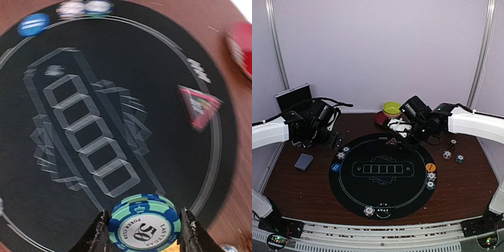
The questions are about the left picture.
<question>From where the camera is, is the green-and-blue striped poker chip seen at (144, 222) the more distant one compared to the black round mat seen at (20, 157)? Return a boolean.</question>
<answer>false</answer>
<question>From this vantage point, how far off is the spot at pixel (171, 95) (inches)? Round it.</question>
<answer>The depth is 10 inches.</answer>
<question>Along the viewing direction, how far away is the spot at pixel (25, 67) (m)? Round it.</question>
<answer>It's 0.24 metres away.</answer>
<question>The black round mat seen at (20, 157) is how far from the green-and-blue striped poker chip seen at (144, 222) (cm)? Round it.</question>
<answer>Just about 22 centimetres.</answer>
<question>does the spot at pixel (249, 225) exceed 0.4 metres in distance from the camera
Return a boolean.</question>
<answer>false</answer>
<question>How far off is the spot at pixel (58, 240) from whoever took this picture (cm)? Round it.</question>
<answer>About 22 centimetres from the camera.</answer>
